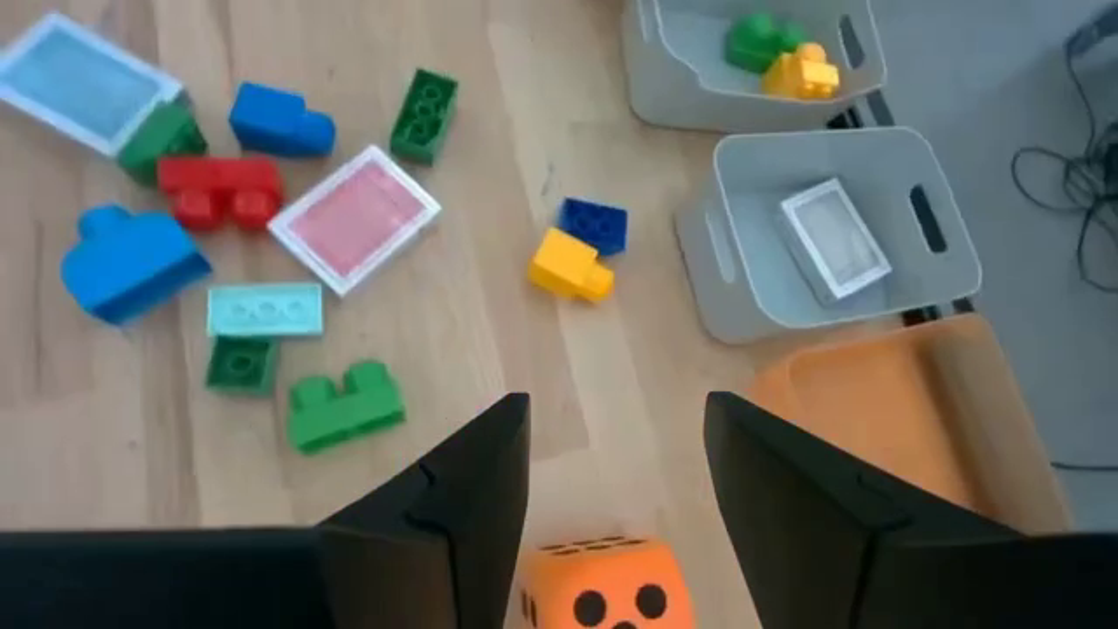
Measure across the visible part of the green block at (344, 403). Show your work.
Physical span ≈ 6.2 cm
Opposite edges: (288, 423), (397, 386)
Apparent span = sqrt((397 - 288)^2 + (423 - 386)^2) = 115 px
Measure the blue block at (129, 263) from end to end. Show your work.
Physical span ≈ 6.1 cm
Opposite edges: (96, 208), (154, 303)
Apparent span = sqrt((154 - 96)^2 + (303 - 208)^2) = 111 px
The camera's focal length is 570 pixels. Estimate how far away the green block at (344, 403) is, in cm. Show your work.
Distance from the camera = focal length * physical span / apparent span = 570 * 6.2 / 115 = 30.7 cm
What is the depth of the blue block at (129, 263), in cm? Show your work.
Distance from the camera = focal length * physical span / apparent span = 570 * 6.1 / 111 = 31.3 cm
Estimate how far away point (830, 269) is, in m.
0.447
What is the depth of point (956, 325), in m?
0.416
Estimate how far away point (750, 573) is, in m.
0.086
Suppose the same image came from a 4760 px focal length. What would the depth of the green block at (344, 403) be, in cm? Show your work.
Distance from the camera = focal length * physical span / apparent span = 4760 * 6.2 / 115 = 256.6 cm
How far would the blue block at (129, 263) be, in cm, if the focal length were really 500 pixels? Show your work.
Distance from the camera = focal length * physical span / apparent span = 500 * 6.1 / 111 = 27.5 cm
